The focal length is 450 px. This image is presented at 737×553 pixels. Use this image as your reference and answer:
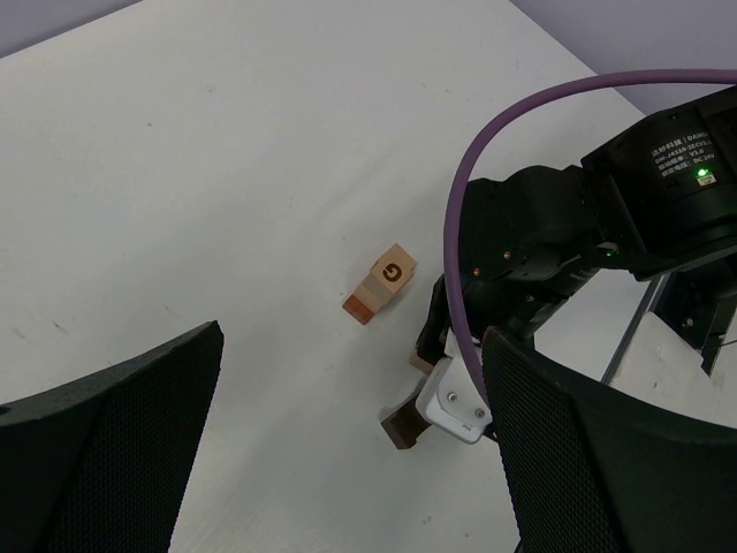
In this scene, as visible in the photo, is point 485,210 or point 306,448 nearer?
point 485,210

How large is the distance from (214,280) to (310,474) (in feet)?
0.65

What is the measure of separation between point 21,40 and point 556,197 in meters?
0.55

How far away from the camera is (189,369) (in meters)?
0.12

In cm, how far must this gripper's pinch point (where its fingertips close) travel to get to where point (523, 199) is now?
13.4

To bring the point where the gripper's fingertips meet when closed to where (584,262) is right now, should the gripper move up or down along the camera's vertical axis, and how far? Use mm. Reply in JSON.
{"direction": "up", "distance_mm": 28}

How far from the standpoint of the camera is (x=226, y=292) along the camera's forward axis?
0.43 m

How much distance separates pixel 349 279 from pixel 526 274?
0.779 feet

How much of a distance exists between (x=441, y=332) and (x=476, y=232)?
117 mm

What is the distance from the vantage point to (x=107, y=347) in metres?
0.38

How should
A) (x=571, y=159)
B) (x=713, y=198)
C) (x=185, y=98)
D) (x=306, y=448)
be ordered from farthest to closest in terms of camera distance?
(x=571, y=159)
(x=185, y=98)
(x=306, y=448)
(x=713, y=198)

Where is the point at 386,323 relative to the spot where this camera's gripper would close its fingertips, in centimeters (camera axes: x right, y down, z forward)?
(2.6, 2.7, 31.2)

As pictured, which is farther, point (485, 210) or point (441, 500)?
point (441, 500)

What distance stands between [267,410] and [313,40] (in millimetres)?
466

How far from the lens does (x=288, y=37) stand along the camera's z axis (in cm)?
57.3

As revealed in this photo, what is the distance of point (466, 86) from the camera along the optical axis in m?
0.63

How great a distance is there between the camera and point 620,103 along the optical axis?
0.72 meters

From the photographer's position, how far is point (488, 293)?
0.32 metres

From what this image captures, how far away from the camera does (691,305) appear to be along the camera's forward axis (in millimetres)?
583

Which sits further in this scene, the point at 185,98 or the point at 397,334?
the point at 185,98

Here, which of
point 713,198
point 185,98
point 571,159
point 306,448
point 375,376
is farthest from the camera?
point 571,159

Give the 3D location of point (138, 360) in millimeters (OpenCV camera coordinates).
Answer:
(-56, 20, 109)

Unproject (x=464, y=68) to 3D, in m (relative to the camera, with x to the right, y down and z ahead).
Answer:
(0.141, -0.303, 0.644)

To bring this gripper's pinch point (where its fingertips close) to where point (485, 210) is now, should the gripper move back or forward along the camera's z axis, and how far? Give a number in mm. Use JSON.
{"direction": "forward", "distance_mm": 99}

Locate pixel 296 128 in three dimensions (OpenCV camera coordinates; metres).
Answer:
(-0.082, -0.175, 0.523)

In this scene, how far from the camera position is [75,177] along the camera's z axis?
42.8 cm

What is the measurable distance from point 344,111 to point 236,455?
404 millimetres
